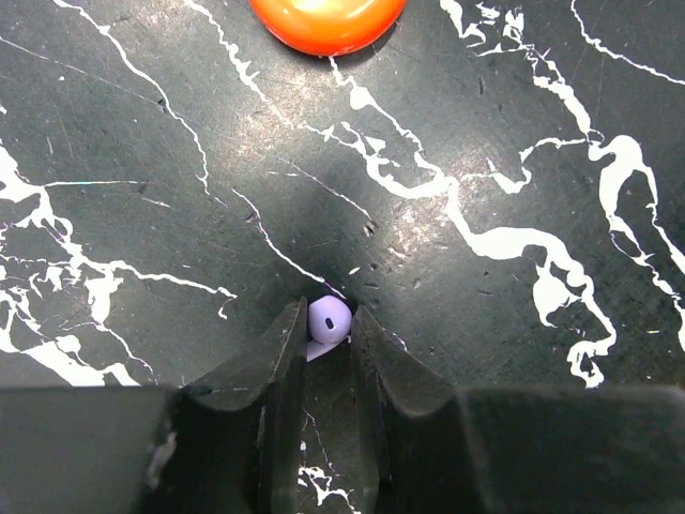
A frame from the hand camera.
depth at the spot at column 28, row 87: 132 millimeters.
depth at the spot at column 420, row 206: 144 millimeters.
depth at the spot at column 593, row 163: 142 millimeters.
depth at the spot at column 196, row 29: 129 millimeters.
depth at the spot at column 408, row 64: 133 millimeters.
